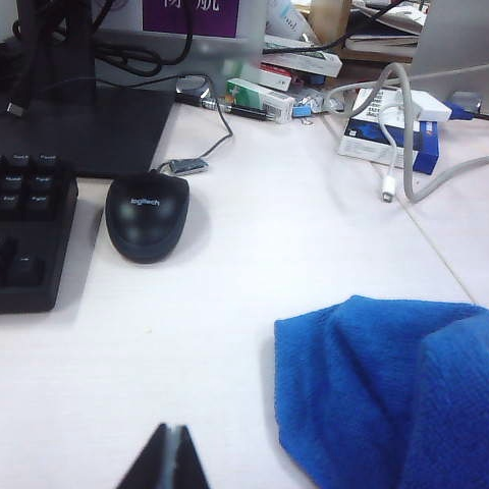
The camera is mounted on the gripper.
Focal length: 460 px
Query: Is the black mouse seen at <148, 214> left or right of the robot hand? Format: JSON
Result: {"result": "left"}
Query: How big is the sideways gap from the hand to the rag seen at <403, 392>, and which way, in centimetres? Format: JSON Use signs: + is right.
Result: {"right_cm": 9.7}
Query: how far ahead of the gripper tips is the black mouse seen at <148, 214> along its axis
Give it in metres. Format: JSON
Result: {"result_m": 0.227}
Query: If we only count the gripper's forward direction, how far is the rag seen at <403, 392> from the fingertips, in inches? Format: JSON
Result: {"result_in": 3.8}
